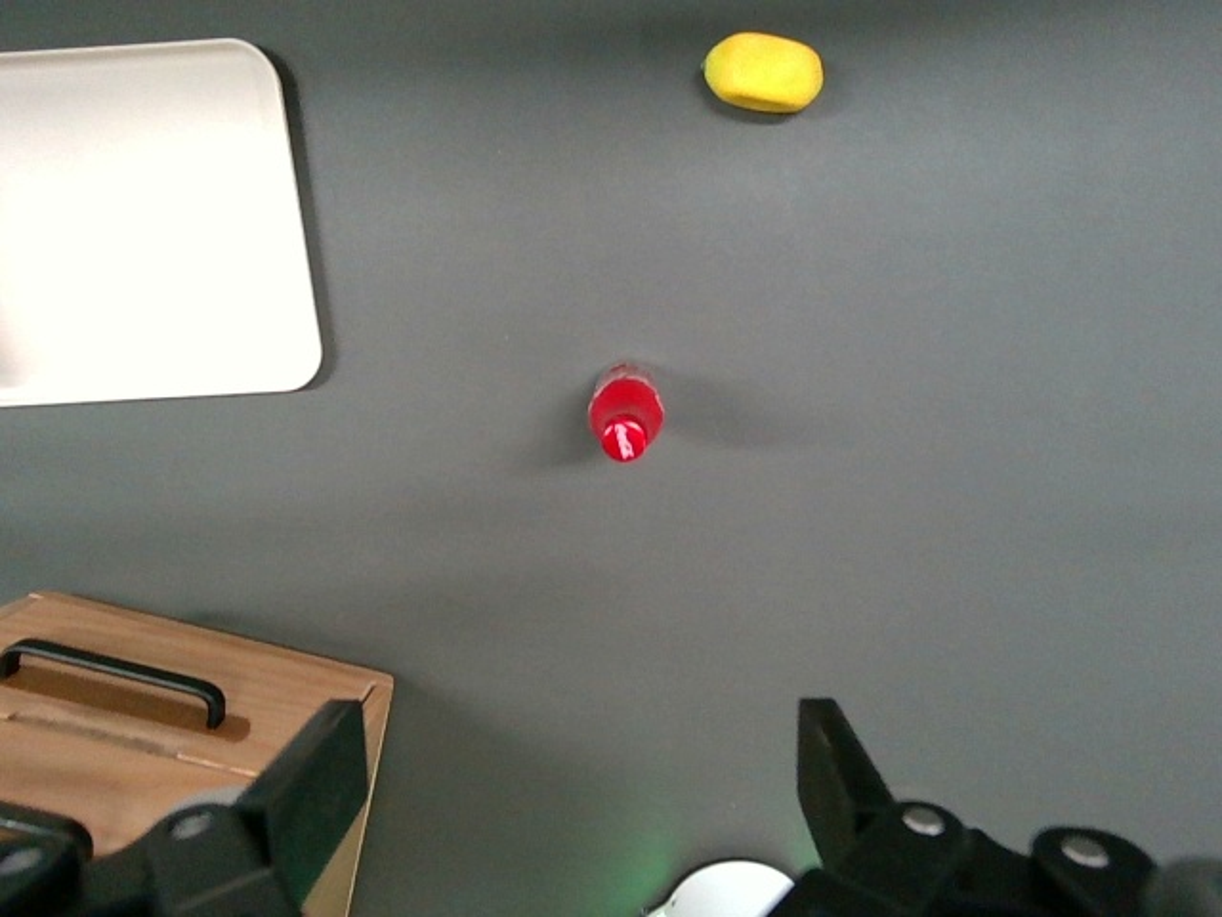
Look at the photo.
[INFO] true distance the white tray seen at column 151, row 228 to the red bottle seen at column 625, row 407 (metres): 0.432
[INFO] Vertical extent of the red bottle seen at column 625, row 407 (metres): 0.186
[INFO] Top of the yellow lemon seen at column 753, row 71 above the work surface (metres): 0.047
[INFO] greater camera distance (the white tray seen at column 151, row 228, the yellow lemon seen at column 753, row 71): white tray
